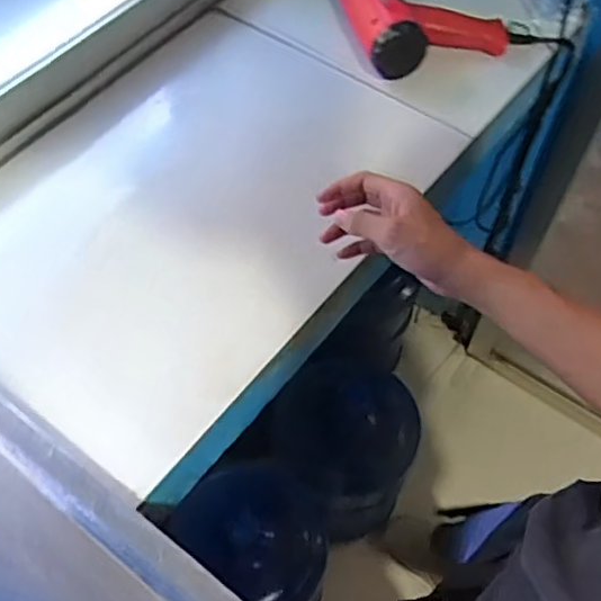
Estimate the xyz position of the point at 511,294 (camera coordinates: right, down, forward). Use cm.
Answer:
(15.6, -0.4, 51.1)

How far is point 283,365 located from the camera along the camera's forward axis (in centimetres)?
68.9

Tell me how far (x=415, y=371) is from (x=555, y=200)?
1.490ft

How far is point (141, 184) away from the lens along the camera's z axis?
91.7 cm

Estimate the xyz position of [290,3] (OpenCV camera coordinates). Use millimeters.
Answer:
(-15, -411, 975)

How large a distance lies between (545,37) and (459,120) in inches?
7.84

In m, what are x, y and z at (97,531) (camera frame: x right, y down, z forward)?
(-0.166, 0.189, 0.539)

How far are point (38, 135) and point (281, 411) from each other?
0.532 meters

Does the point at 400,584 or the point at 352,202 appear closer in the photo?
the point at 352,202

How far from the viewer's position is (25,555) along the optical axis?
52.8 cm

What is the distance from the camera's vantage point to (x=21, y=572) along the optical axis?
0.517 metres

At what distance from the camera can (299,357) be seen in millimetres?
699

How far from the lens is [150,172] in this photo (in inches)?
36.15

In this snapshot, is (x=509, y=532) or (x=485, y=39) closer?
(x=509, y=532)

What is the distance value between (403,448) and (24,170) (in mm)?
743

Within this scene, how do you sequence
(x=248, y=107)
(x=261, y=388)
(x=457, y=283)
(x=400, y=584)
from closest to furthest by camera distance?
1. (x=457, y=283)
2. (x=261, y=388)
3. (x=248, y=107)
4. (x=400, y=584)

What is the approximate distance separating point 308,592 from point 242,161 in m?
0.657

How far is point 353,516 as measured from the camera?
1.187 m

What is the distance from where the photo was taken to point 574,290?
1.736 meters

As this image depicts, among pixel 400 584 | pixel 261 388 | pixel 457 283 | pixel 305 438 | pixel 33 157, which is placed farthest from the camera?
pixel 400 584

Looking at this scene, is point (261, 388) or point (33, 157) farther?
point (33, 157)

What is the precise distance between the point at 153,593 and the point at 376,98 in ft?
2.119

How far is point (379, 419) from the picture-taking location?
1177mm
